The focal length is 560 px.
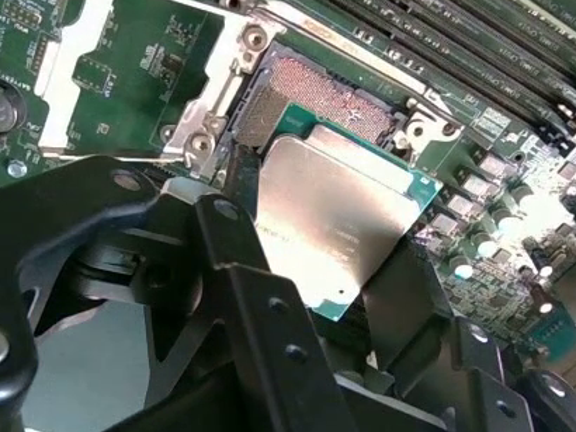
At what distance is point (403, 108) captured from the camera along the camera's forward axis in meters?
0.22

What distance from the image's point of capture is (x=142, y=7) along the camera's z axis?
202 mm

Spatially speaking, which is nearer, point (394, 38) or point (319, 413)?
point (319, 413)

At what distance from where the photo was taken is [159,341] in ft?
0.34

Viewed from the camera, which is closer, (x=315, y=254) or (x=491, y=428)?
(x=491, y=428)

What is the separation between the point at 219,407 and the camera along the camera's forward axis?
7.1 cm

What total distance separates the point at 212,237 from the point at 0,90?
0.517ft

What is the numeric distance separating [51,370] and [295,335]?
143 millimetres

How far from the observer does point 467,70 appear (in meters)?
0.21

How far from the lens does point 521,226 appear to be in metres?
0.24

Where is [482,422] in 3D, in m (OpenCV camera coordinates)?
(0.030, 0.032, 0.085)

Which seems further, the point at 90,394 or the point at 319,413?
the point at 90,394

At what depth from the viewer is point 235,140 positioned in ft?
0.73

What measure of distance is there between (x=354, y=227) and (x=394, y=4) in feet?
0.30

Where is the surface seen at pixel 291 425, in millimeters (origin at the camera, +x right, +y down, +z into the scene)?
(0, 25, 64)

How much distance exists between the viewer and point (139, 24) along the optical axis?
20.4 centimetres

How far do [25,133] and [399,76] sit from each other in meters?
0.15

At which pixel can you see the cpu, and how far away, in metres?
[336,209], 0.146 metres
